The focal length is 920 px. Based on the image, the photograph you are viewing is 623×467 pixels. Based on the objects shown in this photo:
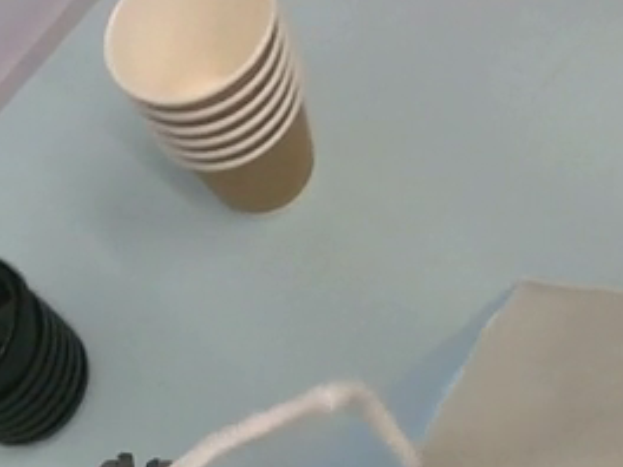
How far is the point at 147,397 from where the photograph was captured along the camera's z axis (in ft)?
1.790

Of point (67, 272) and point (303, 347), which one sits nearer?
point (303, 347)

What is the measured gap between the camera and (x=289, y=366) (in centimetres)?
53.5

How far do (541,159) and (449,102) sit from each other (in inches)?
2.61

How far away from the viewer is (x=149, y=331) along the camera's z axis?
0.566 meters

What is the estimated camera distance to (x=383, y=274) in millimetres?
548

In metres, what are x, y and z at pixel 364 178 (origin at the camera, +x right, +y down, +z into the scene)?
(0.029, -0.032, 0.579)

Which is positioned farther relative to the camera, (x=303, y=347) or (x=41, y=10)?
(x=41, y=10)

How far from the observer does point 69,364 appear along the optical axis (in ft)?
1.726

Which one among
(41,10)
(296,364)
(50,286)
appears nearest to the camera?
(296,364)

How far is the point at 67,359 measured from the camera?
1.727ft

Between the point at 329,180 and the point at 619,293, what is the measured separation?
0.176 meters

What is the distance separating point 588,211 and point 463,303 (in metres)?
0.082

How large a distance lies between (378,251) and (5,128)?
30.0cm

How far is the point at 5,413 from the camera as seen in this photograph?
493 mm

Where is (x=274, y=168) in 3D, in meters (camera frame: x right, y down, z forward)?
(-0.022, -0.035, 0.531)

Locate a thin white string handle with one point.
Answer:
(272, 423)

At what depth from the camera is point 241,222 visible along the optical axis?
0.584 metres
